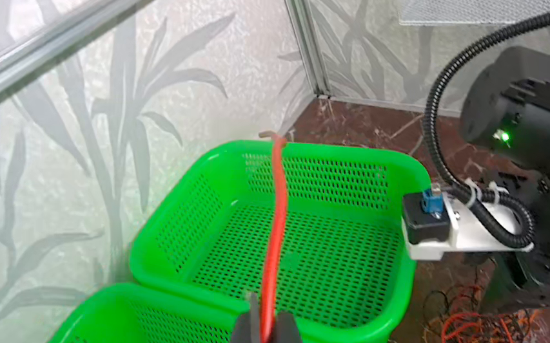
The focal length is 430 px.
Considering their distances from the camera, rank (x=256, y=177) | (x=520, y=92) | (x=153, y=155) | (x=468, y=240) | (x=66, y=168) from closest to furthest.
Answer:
1. (x=520, y=92)
2. (x=468, y=240)
3. (x=66, y=168)
4. (x=153, y=155)
5. (x=256, y=177)

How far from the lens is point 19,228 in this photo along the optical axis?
22.09 inches

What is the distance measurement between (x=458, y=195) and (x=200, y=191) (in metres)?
0.461

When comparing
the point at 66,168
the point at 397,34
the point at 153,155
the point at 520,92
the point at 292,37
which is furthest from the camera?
the point at 292,37

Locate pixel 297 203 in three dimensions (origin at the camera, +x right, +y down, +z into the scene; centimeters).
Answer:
(3.7, 4.2, 72.0)

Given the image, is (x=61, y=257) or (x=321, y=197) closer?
(x=61, y=257)

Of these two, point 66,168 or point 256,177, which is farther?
point 256,177

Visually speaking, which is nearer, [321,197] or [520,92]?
[520,92]

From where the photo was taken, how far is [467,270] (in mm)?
572

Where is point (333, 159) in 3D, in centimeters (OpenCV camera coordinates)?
(8.7, -2.1, 65.2)

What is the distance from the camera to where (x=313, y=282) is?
2.020 feet

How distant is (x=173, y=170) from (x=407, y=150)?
0.395 metres

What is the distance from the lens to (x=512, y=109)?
0.282 meters

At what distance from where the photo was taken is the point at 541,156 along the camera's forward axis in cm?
29.5

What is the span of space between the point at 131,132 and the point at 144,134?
0.023 m

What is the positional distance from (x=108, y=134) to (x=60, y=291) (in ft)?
0.676

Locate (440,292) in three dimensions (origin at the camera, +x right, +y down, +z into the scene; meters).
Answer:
(0.201, 0.131, 0.563)

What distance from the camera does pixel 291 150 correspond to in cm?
68.4

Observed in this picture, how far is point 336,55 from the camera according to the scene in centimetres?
92.2

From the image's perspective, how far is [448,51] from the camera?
768 millimetres

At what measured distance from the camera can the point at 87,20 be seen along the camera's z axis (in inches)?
20.62

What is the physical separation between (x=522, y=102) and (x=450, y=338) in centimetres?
32.6

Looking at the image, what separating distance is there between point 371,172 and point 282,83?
0.355 m
